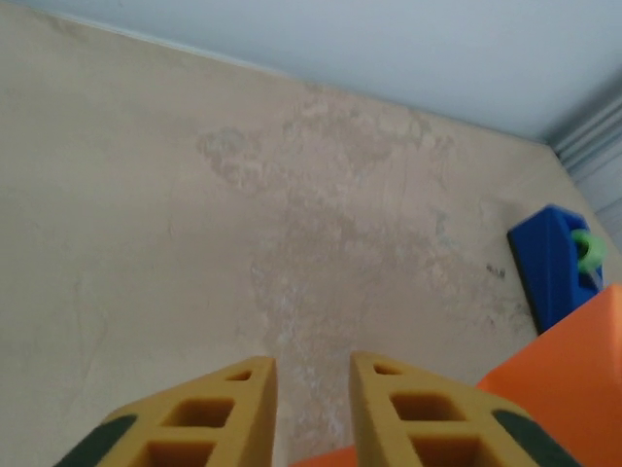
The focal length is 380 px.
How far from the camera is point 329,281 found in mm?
337

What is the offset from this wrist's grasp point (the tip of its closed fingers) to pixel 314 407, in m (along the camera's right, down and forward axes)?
(0.004, 0.092, 0.178)

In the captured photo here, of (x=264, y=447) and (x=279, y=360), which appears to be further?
(x=279, y=360)

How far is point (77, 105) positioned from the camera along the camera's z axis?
325 millimetres

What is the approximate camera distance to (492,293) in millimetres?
419

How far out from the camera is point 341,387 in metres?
0.29

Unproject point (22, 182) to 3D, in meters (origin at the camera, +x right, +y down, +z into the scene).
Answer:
(-0.206, -0.035, 0.271)

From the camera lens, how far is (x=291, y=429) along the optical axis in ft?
0.84

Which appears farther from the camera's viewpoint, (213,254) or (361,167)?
(361,167)

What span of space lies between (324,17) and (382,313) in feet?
1.28

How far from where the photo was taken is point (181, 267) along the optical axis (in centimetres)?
28.7

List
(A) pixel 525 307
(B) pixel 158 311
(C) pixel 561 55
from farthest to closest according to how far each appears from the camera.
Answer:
1. (C) pixel 561 55
2. (A) pixel 525 307
3. (B) pixel 158 311

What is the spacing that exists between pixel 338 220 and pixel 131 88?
23.8cm

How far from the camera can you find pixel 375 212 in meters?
0.41

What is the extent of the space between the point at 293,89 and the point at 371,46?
163mm

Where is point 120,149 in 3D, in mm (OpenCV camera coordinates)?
(-159, -69, 320)

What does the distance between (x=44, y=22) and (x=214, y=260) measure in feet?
0.96

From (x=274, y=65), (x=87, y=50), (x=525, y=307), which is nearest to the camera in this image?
(x=87, y=50)

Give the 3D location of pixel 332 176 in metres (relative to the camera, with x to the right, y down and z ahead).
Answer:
(0.028, -0.059, 0.412)

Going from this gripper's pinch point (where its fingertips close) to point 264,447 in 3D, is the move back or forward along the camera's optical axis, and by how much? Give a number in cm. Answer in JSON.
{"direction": "back", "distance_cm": 2.0}

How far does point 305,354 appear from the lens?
290mm

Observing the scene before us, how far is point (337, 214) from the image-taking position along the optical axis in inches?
15.15

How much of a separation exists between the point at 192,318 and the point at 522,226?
412mm

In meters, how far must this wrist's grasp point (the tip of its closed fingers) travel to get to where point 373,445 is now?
0.03

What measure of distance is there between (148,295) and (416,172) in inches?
13.93

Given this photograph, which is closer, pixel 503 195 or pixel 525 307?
pixel 525 307

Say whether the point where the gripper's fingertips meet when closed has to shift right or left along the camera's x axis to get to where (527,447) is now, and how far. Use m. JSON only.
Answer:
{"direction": "right", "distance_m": 0.031}
